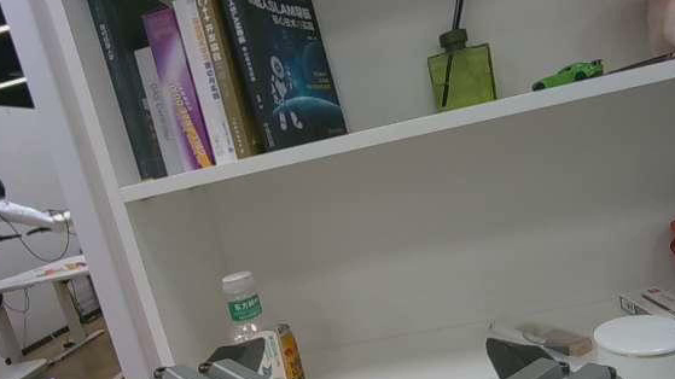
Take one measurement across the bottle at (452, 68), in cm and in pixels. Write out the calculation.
True size ≈ 8.5 cm
Edges: (430, 73), (491, 61)
Size in the image = sqrt((491 - 430)^2 + (73 - 61)^2) = 62 px
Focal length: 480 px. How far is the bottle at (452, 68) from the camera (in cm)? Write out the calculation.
Distance from the camera = focal length * true size / size in the image = 480 * 8.5 / 62 = 65.8 cm
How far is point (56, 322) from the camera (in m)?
4.244
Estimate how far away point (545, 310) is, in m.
0.770
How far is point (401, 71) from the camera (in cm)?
71.9
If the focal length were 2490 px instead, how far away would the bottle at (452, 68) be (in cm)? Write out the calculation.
Distance from the camera = focal length * true size / size in the image = 2490 * 8.5 / 62 = 341.4 cm
